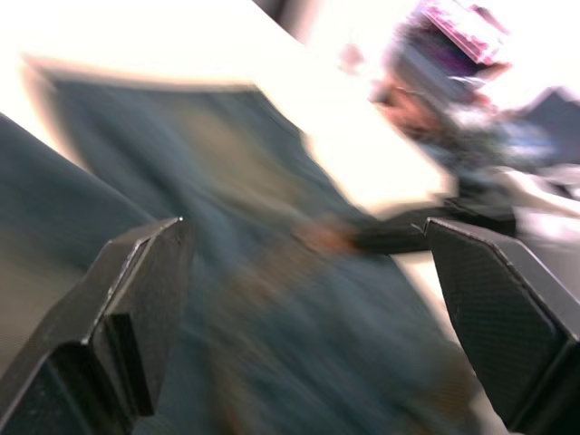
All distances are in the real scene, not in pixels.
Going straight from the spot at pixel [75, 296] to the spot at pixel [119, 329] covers 1 cm.
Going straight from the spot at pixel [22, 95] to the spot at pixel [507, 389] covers 38 cm.
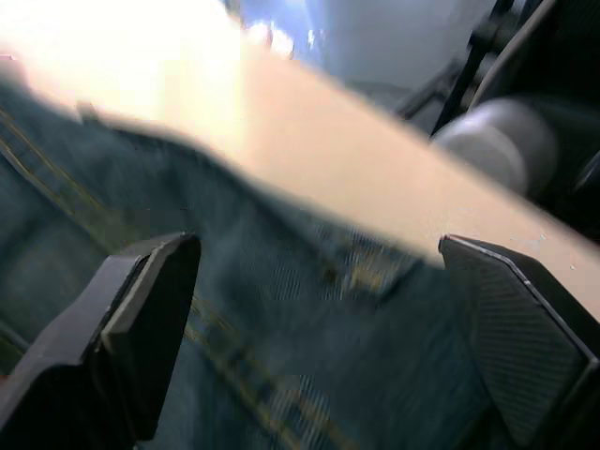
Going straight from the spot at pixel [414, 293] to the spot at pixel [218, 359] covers 6 cm.
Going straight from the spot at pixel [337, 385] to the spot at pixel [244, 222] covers 7 cm.
